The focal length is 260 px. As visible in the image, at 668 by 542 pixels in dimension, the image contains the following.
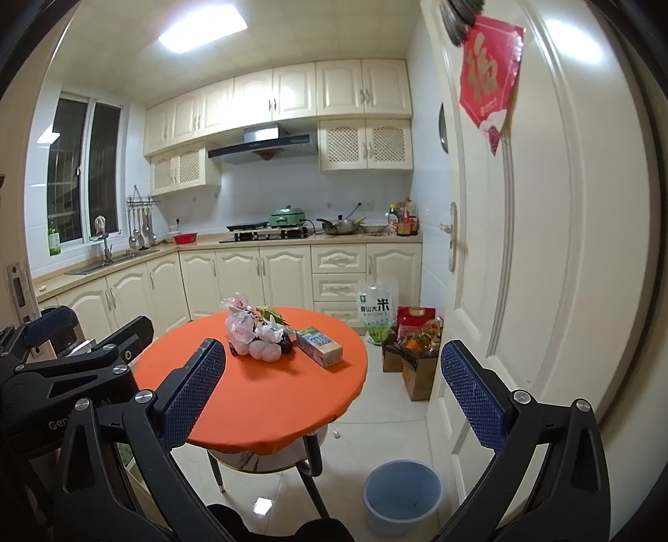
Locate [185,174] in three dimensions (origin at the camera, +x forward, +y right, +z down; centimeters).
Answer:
(206.1, -138.6, -89.3)

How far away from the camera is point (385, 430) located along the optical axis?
1.053 meters

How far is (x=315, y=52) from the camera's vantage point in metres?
1.592

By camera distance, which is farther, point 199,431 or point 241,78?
point 241,78

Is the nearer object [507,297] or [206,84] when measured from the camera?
[507,297]

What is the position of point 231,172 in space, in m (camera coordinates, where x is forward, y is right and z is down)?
(2.273, -0.978, -0.939)

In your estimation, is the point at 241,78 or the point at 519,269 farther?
the point at 241,78

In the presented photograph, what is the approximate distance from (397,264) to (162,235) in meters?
2.374

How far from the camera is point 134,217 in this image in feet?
6.449

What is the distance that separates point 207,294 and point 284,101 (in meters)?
1.764

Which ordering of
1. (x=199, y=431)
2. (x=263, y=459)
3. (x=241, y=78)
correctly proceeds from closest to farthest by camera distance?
(x=199, y=431) → (x=263, y=459) → (x=241, y=78)

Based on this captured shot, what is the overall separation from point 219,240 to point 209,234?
35.1 centimetres

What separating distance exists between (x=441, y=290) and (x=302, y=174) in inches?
61.59

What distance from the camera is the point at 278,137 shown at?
1.873 meters

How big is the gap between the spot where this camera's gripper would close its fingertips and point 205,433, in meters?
0.350

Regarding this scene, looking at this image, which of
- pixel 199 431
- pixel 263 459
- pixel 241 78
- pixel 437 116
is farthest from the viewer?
pixel 241 78

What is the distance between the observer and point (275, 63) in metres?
1.705

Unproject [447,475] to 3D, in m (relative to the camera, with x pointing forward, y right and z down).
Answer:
(0.618, 0.413, 0.733)

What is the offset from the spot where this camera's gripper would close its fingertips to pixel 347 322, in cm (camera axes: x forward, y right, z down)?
(184.1, 13.3, 38.2)

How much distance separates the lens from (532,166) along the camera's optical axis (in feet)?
1.083

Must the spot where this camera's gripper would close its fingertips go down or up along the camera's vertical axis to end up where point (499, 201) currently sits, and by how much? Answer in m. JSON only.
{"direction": "up", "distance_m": 0.191}

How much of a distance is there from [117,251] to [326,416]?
2298 mm

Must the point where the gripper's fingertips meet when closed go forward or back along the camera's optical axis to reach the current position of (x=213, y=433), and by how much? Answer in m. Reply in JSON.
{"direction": "forward", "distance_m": 0.183}

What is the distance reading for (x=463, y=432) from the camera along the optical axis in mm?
603

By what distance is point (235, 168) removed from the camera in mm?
2260

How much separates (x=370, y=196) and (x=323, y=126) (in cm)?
74.9

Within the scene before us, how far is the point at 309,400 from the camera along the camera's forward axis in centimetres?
41.4
